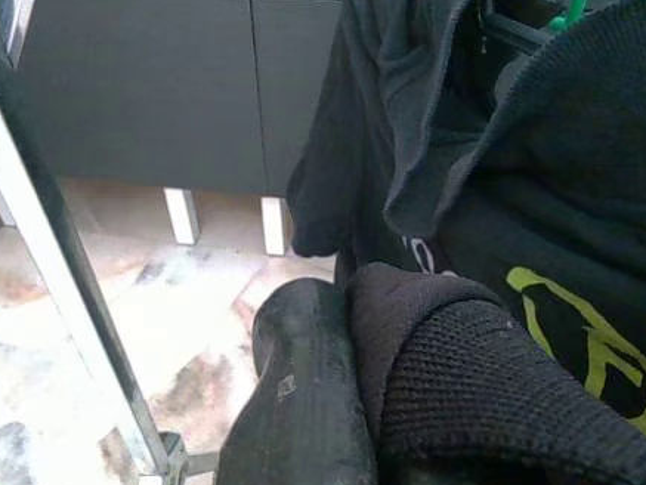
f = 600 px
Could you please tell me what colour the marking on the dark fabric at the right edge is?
The marking there is yellow-green.
Which is further off, point (634, 33) or the black garment at (546, 222)?
The black garment at (546, 222).
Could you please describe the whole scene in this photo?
Dark fabric, which looks like clothing with ribbed edges, fills the right side of the view, with a black gripper part in front at the bottom. Behind are dark grey panels on pale legs, standing on a light, mottled floor. A shiny metal bar runs down the left side.
depth of point (612, 64)
[centimetres]
13.9 centimetres.
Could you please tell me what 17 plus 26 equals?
It equals 43.
Determine whether point (460, 2) is positioned farther from the camera than point (580, 30). True or false?
True.
Is point (577, 260) further back in the scene than point (191, 249)? True or false?
False.
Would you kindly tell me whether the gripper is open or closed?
It isn't clear, because only part of the gripper can be made out against the dark fabric.
